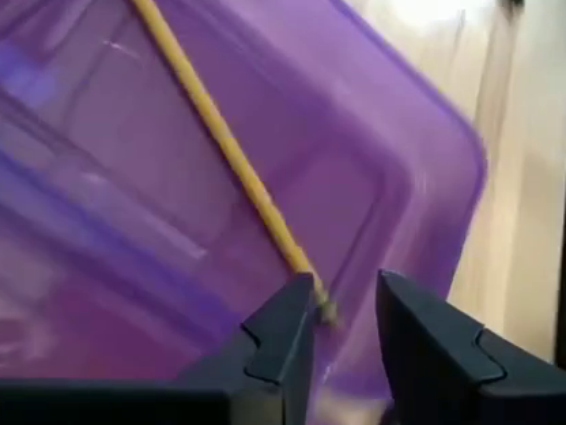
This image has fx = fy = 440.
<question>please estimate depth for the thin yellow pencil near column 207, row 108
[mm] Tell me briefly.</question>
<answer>188 millimeters or so.</answer>
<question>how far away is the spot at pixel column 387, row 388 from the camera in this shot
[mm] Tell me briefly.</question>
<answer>Somewhere near 198 millimeters.</answer>
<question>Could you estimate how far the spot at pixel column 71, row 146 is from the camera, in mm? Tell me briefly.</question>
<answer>164 millimeters or so.</answer>
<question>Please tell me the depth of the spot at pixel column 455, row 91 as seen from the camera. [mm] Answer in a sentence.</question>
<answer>The camera is 275 millimeters from the spot at pixel column 455, row 91.</answer>
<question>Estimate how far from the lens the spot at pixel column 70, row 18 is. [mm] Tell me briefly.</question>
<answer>Somewhere near 176 millimeters.</answer>
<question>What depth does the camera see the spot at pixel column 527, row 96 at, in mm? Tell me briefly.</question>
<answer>312 millimeters or so.</answer>
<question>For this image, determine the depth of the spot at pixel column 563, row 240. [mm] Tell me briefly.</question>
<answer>Depth: 293 millimeters.</answer>
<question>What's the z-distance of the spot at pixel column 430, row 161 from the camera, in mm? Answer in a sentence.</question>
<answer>The depth is 248 millimeters.</answer>
